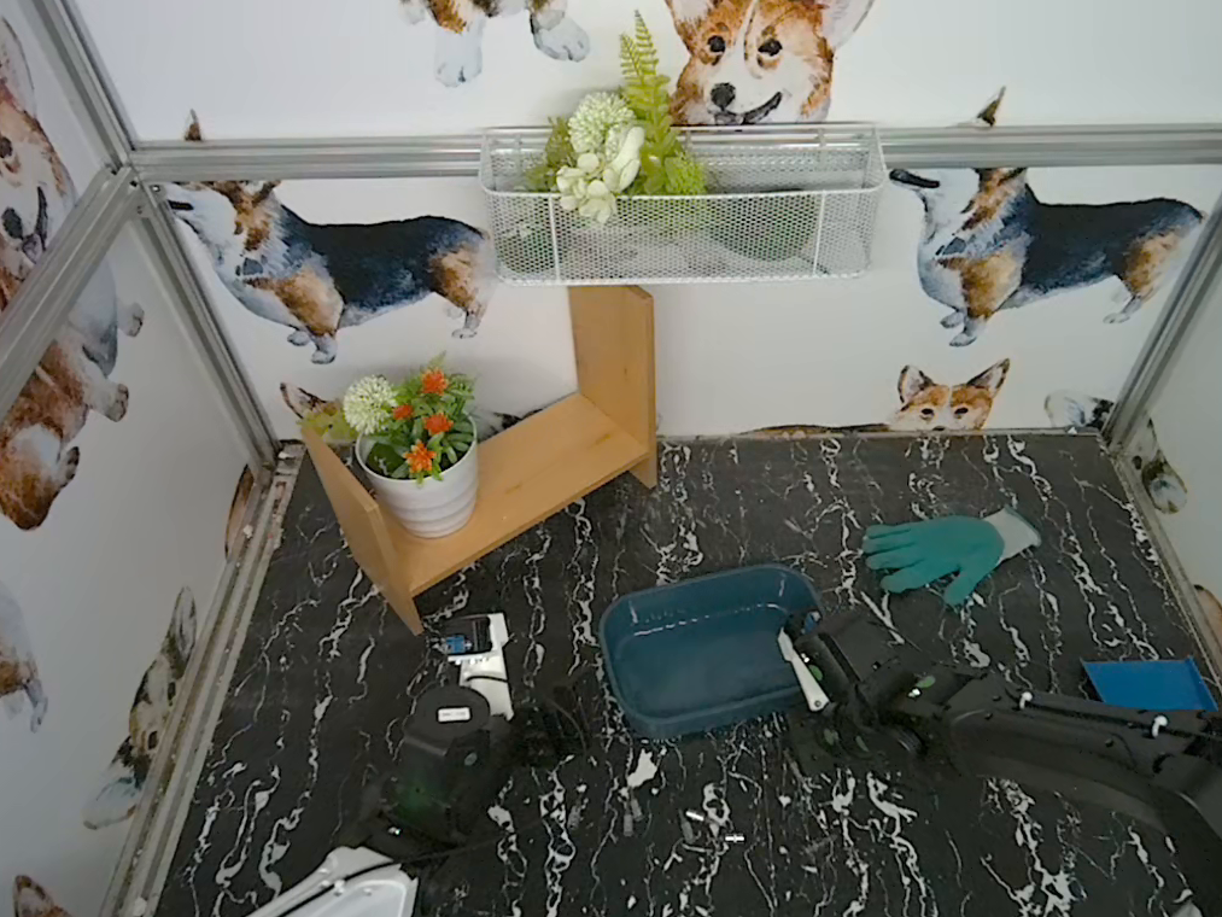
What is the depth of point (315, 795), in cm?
92.3
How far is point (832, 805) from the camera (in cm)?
91.3
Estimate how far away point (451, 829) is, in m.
0.67
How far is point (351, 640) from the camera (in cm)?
104.7
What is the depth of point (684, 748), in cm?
95.3
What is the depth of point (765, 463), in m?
1.23
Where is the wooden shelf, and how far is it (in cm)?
(545, 457), 116.2 cm
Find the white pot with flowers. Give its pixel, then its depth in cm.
(415, 436), 94.4 cm
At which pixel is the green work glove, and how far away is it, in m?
(965, 553), 1.101 m
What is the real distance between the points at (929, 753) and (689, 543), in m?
0.51
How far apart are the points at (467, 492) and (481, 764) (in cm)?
39.1
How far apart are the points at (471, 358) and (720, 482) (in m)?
0.36
